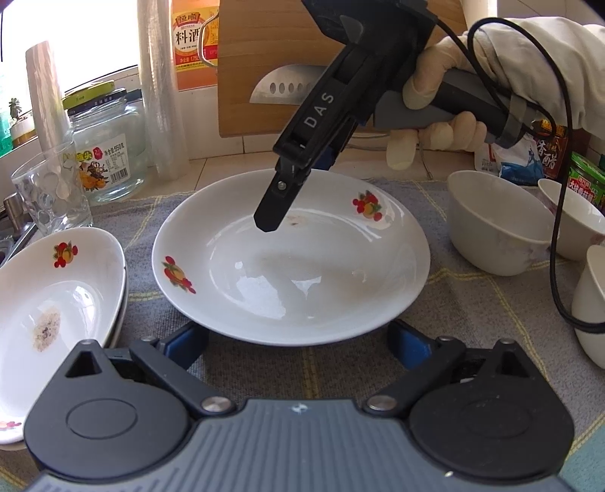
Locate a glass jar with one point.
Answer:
(110, 151)

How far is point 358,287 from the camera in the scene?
16.9cm

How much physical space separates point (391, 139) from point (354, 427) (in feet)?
0.576

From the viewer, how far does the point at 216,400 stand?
6.3 centimetres

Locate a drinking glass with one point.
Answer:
[49,193]

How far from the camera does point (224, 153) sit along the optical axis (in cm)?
38.4

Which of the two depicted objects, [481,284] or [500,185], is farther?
[500,185]

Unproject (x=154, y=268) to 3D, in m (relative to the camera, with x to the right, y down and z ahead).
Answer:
(-0.083, 0.008, 0.147)

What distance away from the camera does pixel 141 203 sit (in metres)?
0.276

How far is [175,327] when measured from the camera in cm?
15.3

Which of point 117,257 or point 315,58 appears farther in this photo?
point 315,58

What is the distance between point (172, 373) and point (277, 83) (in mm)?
292

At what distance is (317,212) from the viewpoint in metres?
0.229

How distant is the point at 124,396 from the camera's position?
55mm

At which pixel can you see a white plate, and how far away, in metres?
(291, 261), 0.189 metres

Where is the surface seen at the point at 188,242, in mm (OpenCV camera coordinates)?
(-79, -9, 190)

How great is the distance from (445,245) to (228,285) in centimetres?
17.6

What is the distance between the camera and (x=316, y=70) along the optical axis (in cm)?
26.2

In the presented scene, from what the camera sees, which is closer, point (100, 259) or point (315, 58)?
point (100, 259)
